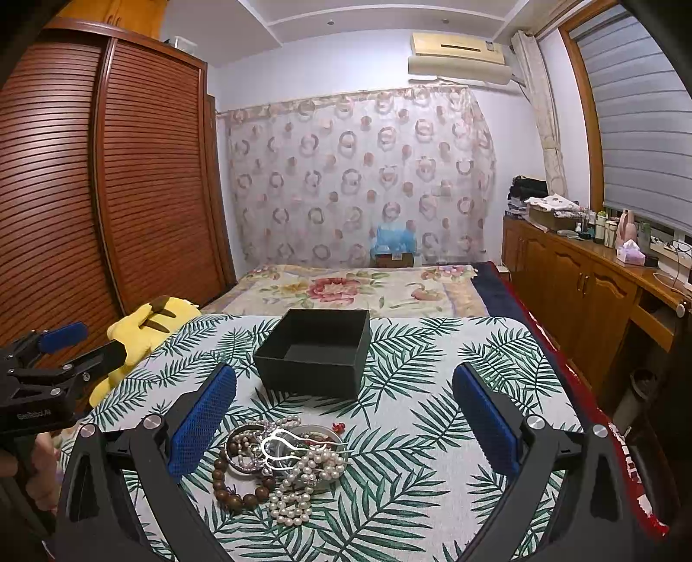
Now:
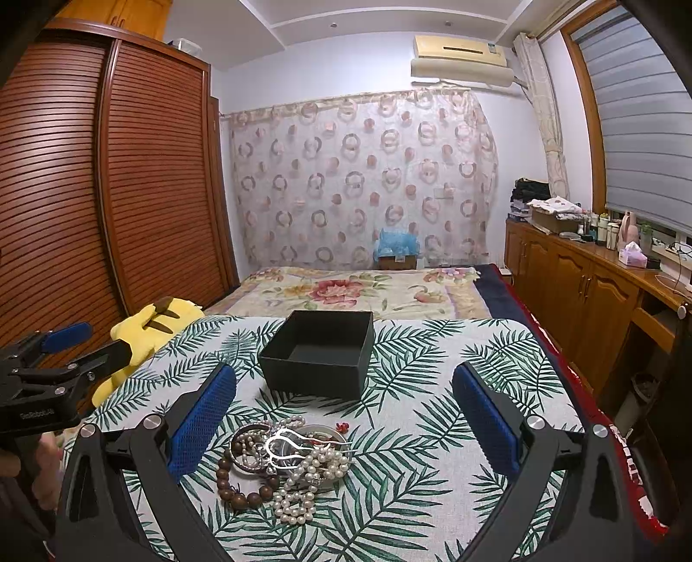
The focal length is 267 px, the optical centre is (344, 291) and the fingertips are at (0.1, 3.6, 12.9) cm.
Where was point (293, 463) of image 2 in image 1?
[289, 464]
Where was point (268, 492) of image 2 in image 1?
[264, 493]
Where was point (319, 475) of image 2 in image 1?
[315, 476]
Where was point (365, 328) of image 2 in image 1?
[361, 327]
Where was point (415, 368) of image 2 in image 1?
[412, 367]
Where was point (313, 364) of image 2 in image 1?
[309, 363]
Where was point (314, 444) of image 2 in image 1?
[310, 445]
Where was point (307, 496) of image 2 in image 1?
[304, 497]
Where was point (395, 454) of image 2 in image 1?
[391, 454]
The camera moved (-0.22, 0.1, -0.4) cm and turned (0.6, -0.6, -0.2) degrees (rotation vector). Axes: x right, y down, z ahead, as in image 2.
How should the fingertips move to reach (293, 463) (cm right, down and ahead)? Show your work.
Same point in image 1: (289, 464)
Lens distortion: too large to triangulate
Depth by eye ≈ 21.7 cm
Right of the camera ≈ -5.0 cm
Down from the camera ≈ 16.7 cm
From the fingertips = (right, down, depth) - fingertips = (-5.0, 16.7, 21.7) - (0.1, 3.6, 12.9) = (-5.1, 13.1, 8.8) cm
Between the fingers? no
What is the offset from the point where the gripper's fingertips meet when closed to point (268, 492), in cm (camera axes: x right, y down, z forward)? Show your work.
Same point in image 1: (264, 493)
Lens distortion: too large to triangulate
Depth by eye ≈ 18.5 cm
Right of the camera ≈ -7.0 cm
Down from the camera ≈ 18.3 cm
From the fingertips = (right, down, depth) - fingertips = (-7.0, 18.3, 18.5) - (0.1, 3.6, 12.9) = (-7.1, 14.7, 5.6) cm
Between the fingers? no
